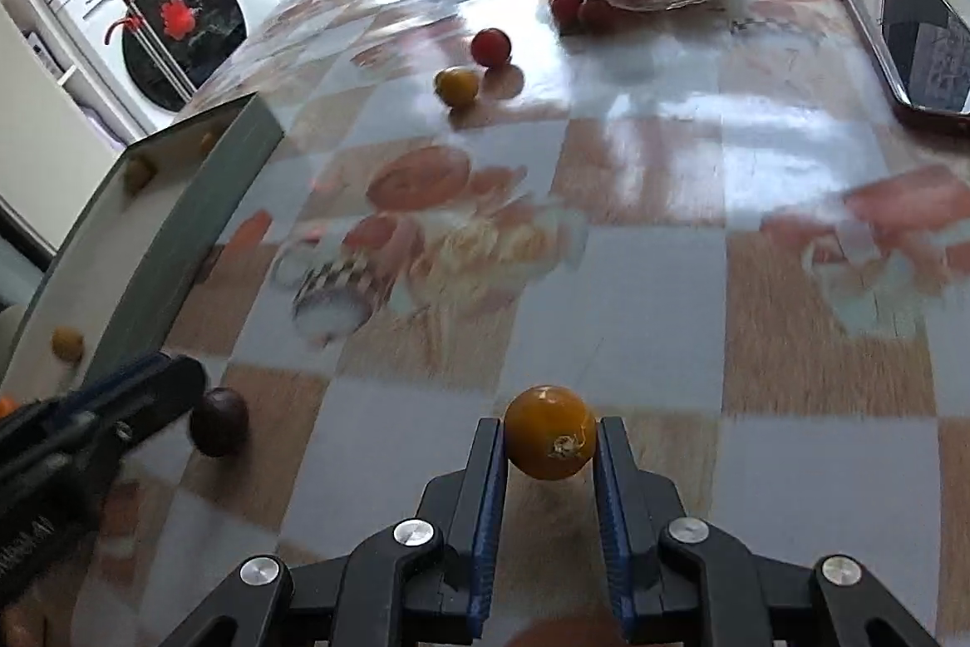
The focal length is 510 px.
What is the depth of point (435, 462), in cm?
14.6
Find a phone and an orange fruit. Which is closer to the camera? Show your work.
Phone: pixel (929, 50), depth: about 17.6 cm
Orange fruit: pixel (550, 432), depth: about 10.8 cm
Depths: 10.8 < 17.6
Answer: orange fruit
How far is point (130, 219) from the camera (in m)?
0.306
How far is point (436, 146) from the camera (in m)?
0.228
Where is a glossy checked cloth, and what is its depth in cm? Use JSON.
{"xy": [726, 239], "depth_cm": 16.1}
